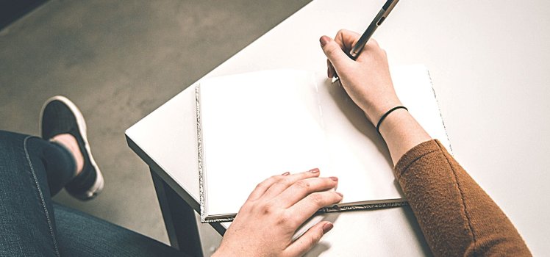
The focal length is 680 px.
**Question:** Verify: the open notebook has smaller depth from the camera than the black slip-on shoe.
**Answer:** Yep.

**Question:** Verify: the spot at column 240, row 142 has smaller depth from the camera than the spot at column 155, row 68.
**Answer:** Yep.

**Question:** Verify: the spot at column 482, row 205 has smaller depth from the camera than the spot at column 3, row 65.
**Answer:** Yep.

**Question:** Any idea how far the black slip-on shoe at column 76, row 127 is from the open notebook at column 299, row 136, in millimeters?
**Answer:** About 709 mm.

